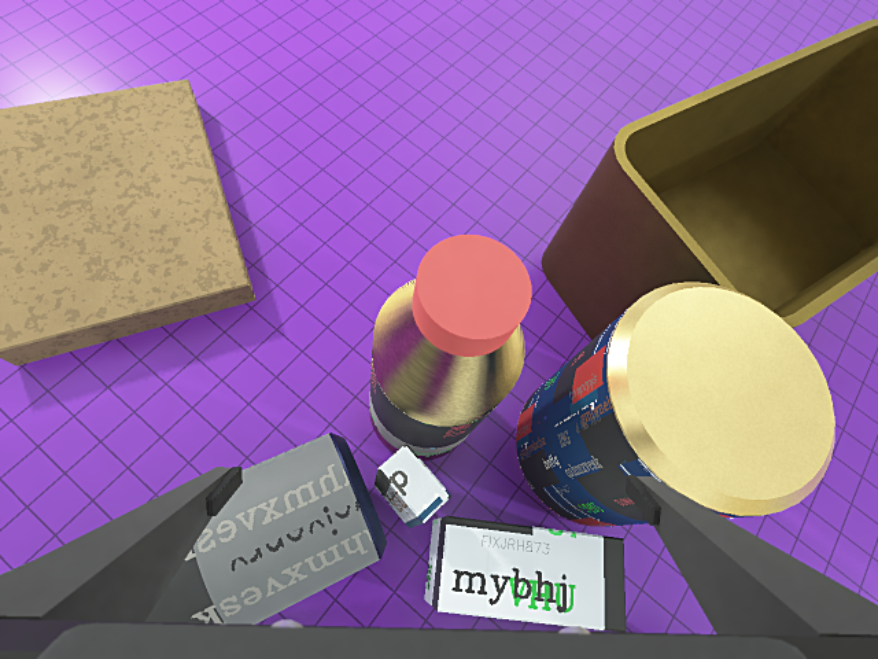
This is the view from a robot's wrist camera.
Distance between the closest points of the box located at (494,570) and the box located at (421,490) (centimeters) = 0.5
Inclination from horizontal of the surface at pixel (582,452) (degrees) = 90
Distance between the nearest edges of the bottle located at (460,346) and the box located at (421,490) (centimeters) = 0.5
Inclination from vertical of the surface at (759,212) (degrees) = 90
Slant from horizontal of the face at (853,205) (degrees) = 90
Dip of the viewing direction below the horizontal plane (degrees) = 66
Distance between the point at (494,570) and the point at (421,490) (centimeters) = 4.2
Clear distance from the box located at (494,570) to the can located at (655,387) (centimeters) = 0.6
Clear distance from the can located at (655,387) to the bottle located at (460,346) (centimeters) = 2.2
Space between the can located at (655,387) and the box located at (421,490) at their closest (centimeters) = 4.5
